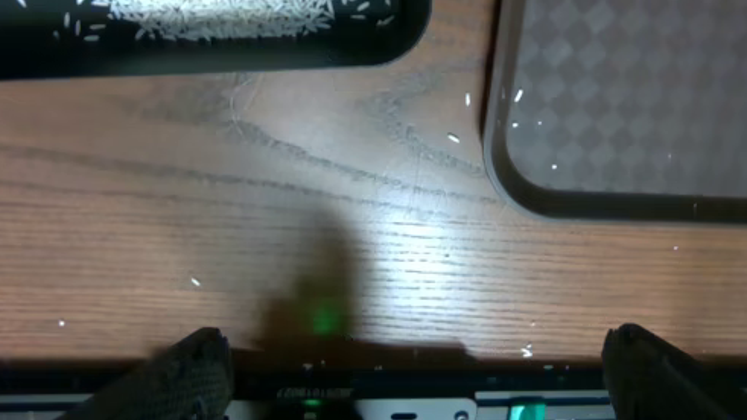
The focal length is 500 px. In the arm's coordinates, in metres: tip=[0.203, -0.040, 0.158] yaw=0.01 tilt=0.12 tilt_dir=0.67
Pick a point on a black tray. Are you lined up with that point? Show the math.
Black tray: at (0, 46)
Where the gripper would land: (380, 118)
Gap right in the picture: about -0.172 m
Gap up in the picture: about 0.037 m
Picture right, in the arm's axes = (cos(yaw), sin(yaw)) = (cos(0.01), sin(0.01)) = (1.000, 0.010)
Picture up, in the arm's axes = (-sin(yaw), cos(yaw)) = (-0.010, 1.000)
Move = gap right * picture right + gap up * picture up = -0.172 * (1.000, 0.010) + 0.037 * (-0.010, 1.000) = (-0.172, 0.035) m
New position = tip + move = (0.203, -0.040) + (-0.172, 0.035) = (0.031, -0.005) m
Distance to move = sqrt((-0.172)^2 + 0.035^2) = 0.176 m
Lined up (within 0.02 m)? 0.176 >= 0.02, so no
